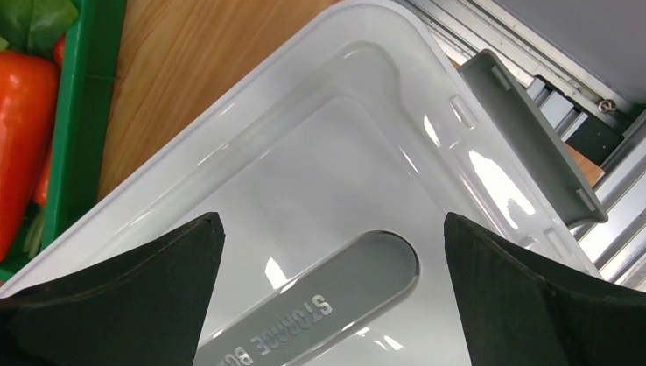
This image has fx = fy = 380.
Work out how far pixel x=126, y=126 is from pixel x=279, y=345. I need it in inches. Digits only. 10.3
Which is the far one, pixel x=126, y=126 or pixel x=20, y=92? pixel x=126, y=126
Roughly how far is pixel x=115, y=60 from pixel x=365, y=207 in the actual scene, in inches? Digits only. 11.2
Compared with pixel x=115, y=60, is pixel x=279, y=345 farther from the camera? no
Which of these two is further from the camera: pixel x=204, y=234, pixel x=365, y=207? pixel x=365, y=207
depth from camera for pixel x=309, y=168
I need it in inches. Digits only. 6.7
Estimate the distance that separates pixel x=309, y=168 and pixel x=20, y=92. I need it in inches. Digits only. 9.4
